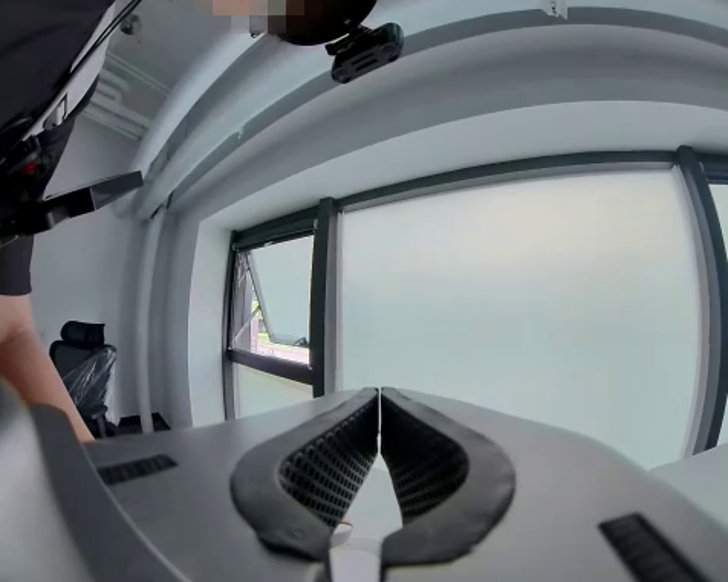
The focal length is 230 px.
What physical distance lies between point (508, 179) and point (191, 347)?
1.89 meters

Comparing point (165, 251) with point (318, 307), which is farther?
point (165, 251)

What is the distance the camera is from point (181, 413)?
4.443 feet

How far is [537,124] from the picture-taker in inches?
18.72

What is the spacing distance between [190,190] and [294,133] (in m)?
0.97

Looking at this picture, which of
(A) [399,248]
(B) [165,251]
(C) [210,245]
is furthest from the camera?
(B) [165,251]

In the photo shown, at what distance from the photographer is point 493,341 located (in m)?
0.77

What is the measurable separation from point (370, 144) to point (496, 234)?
0.56 m

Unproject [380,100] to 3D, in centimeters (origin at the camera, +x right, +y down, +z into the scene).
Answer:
(4.8, -67.3, 66.1)

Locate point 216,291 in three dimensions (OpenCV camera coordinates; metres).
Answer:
(-0.980, 0.014, 1.413)

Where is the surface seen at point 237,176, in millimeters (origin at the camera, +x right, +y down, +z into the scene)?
(-697, -609, 1093)

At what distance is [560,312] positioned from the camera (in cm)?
65.2

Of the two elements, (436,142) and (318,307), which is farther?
(318,307)

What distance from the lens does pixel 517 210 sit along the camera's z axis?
2.400ft

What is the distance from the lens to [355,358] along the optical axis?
105.0cm

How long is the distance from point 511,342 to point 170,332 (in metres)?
2.10

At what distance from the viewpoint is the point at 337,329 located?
1.08 m

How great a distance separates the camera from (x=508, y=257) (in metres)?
0.75

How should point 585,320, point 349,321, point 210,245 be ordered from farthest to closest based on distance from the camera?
1. point 210,245
2. point 349,321
3. point 585,320

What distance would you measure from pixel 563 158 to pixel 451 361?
2.864ft

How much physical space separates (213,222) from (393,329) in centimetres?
130.3

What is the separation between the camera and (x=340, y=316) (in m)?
1.08
